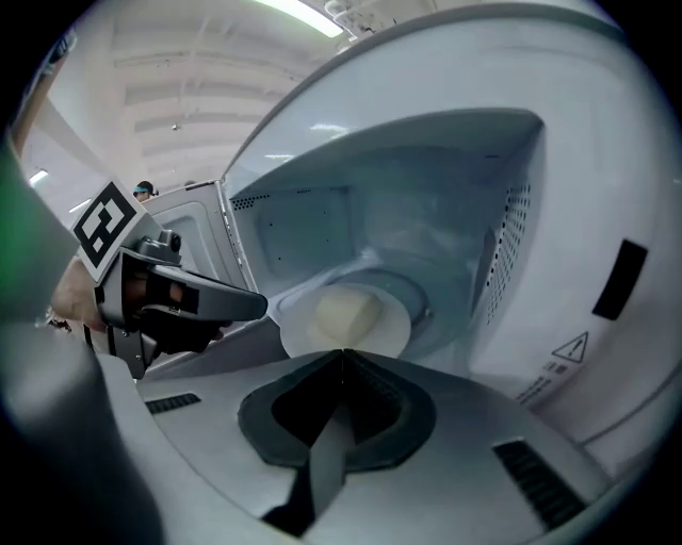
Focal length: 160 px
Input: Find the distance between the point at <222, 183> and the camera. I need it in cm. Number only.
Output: 17.7
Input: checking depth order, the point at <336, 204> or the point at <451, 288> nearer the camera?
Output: point at <451, 288>
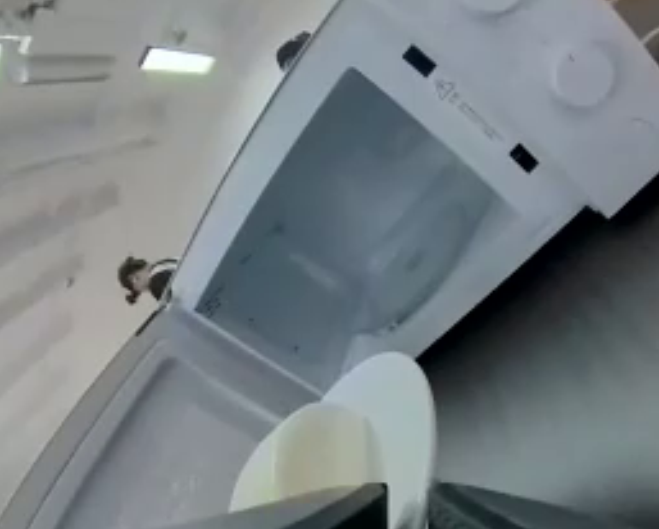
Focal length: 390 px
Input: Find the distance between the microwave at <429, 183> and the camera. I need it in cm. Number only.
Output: 54.5
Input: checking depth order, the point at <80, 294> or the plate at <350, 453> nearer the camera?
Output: plate at <350, 453>
